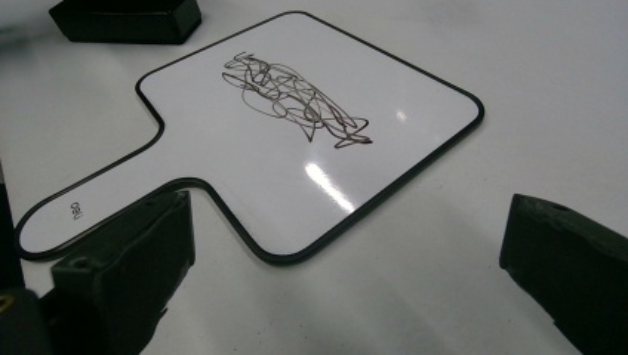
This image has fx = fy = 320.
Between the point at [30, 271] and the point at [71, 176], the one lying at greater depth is the point at [71, 176].
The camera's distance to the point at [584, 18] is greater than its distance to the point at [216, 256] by 94 mm.
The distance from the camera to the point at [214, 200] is 171 mm.
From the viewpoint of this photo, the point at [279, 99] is 216 mm away.
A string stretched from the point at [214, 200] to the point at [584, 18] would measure 305 mm.
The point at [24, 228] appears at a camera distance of 168 mm.
